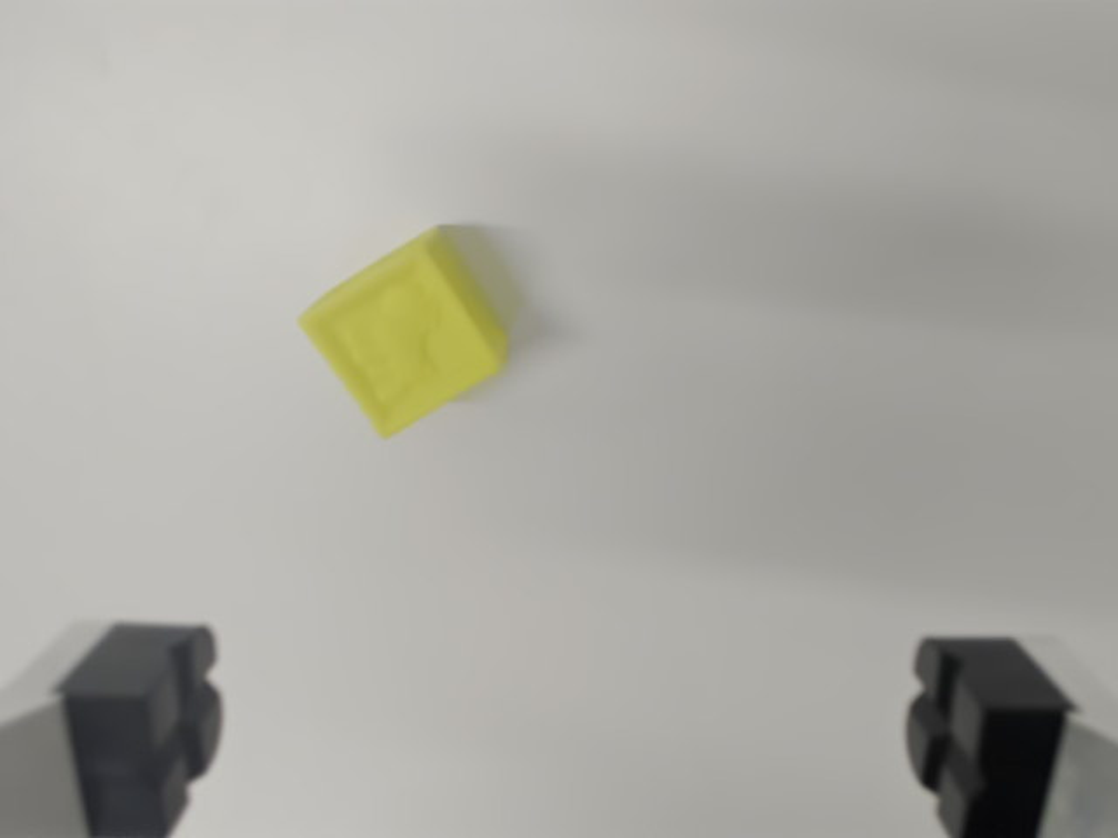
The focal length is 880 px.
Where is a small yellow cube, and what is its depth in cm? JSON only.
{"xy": [409, 332], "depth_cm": 32.0}
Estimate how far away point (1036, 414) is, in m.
0.389
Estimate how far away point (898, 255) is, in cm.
36.5
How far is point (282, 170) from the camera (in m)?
0.346
